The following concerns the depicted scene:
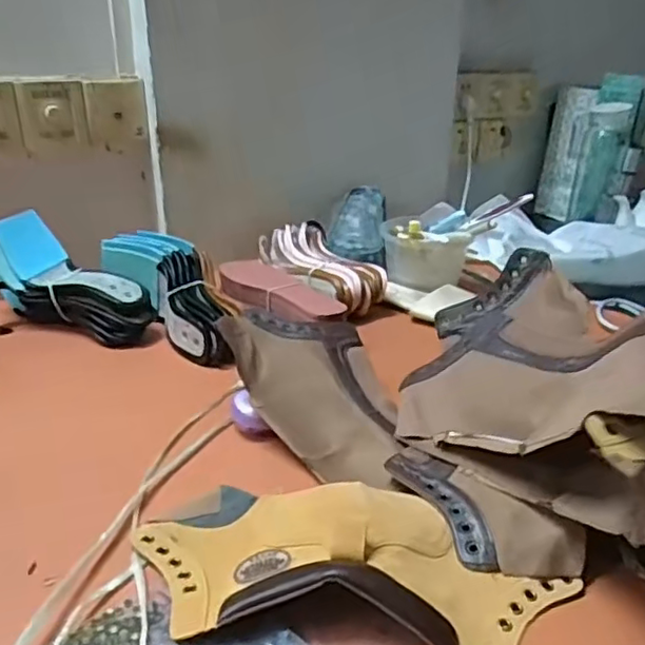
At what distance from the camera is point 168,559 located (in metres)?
0.46

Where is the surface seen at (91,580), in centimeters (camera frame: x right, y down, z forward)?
(-15.8, 17.6, 44.0)

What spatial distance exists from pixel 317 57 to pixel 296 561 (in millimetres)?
951

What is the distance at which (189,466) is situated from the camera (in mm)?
554

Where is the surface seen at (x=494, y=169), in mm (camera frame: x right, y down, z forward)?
(342, -305, 1281)

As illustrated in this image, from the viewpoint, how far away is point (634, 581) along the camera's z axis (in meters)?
0.45

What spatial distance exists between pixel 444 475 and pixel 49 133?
27.49 inches

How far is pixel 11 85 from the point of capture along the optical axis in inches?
32.96

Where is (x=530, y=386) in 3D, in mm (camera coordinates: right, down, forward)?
(169, 52, 523)

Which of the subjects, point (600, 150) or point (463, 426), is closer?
point (463, 426)

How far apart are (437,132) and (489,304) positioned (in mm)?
650

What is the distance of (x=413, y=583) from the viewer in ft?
1.40

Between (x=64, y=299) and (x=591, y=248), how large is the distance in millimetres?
784

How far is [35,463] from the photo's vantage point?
67.4 cm

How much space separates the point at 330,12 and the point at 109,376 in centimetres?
74.3

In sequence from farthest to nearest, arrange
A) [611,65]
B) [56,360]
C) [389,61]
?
1. [611,65]
2. [389,61]
3. [56,360]

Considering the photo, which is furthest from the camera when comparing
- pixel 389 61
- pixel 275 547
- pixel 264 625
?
pixel 389 61

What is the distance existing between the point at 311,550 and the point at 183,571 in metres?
0.09

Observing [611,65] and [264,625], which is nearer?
[264,625]

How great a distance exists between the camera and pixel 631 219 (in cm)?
113.7

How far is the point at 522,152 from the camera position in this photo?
1316 mm

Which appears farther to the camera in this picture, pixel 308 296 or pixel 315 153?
pixel 315 153

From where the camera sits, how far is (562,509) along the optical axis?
460 millimetres
